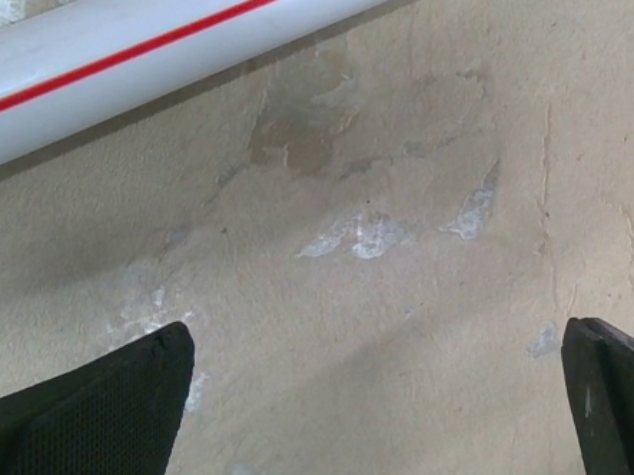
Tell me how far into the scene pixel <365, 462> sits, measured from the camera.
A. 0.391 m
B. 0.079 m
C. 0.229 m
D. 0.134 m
C
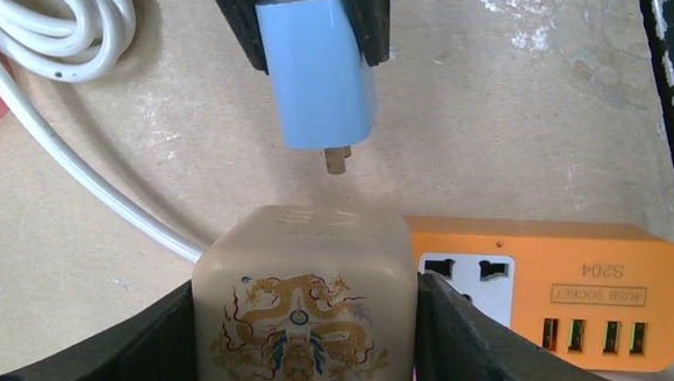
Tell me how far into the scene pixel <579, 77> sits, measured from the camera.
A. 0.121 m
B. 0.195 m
B
